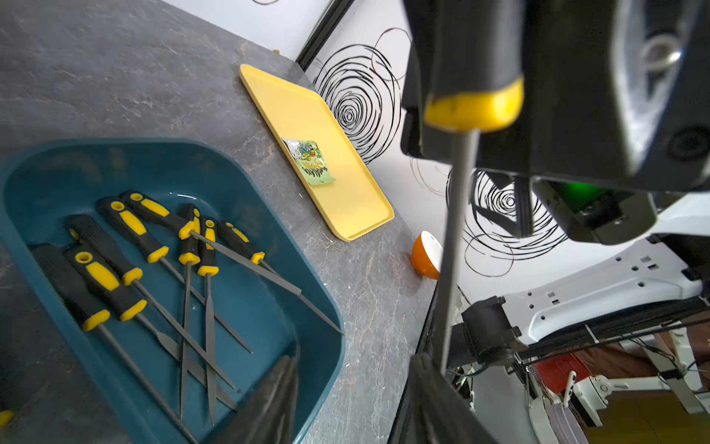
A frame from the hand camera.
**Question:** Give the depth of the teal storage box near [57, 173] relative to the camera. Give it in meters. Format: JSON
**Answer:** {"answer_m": 0.176}

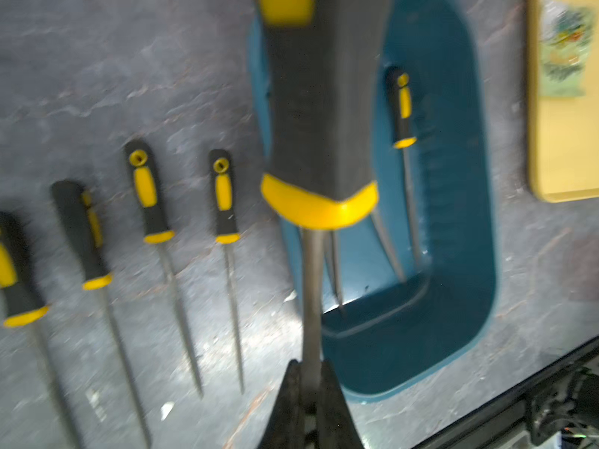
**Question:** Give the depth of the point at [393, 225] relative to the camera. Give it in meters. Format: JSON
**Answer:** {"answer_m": 0.235}

